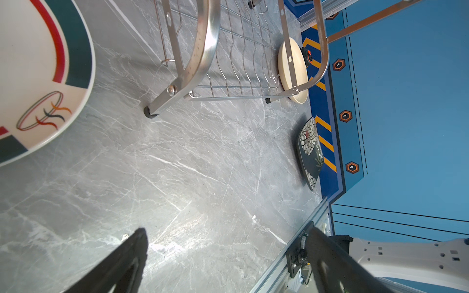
Q: Quick one: depth of the dish rack at (233,72) (cm)? Leave out the unit.
A: 35.1
Q: In the image from the wrist camera, what shift lines the gripper up on the dish rack at (233,72) (cm)? Leave out the unit. Count left and up as positive.
A: -1.5, 5.8
